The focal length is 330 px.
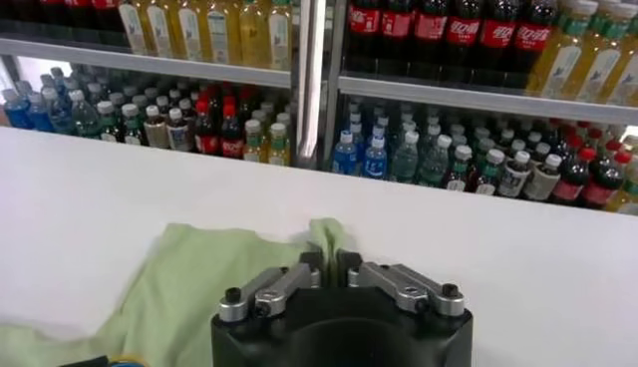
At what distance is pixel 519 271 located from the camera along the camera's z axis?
0.733 feet

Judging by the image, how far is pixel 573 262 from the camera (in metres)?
0.234

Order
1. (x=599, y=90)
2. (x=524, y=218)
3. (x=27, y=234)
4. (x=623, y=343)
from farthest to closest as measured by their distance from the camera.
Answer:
(x=599, y=90) > (x=524, y=218) > (x=27, y=234) > (x=623, y=343)

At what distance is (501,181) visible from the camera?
2.727 ft

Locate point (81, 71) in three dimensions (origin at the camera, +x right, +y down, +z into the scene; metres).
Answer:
(-0.785, -0.377, 1.064)

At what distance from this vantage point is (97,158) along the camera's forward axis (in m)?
0.296

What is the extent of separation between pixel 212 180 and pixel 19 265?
0.442ft

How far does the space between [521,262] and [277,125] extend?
0.729 m

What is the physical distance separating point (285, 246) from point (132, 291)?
99mm

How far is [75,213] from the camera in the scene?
23.9cm

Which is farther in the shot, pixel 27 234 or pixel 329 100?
pixel 329 100

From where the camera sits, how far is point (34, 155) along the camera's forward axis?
0.294m

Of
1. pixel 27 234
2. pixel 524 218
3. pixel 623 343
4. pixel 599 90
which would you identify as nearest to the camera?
pixel 623 343

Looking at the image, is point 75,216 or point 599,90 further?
point 599,90

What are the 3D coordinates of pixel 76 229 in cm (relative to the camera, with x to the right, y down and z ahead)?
(-17.0, 2.9, 22.6)

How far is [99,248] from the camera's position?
0.702ft

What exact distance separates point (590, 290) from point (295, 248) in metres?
0.201

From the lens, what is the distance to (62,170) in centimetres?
27.9

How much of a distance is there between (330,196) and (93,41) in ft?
2.927

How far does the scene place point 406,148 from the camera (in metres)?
0.838

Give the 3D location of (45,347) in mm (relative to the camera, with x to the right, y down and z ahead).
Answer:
(-138, 79, 163)

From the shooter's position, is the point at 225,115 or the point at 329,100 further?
the point at 225,115
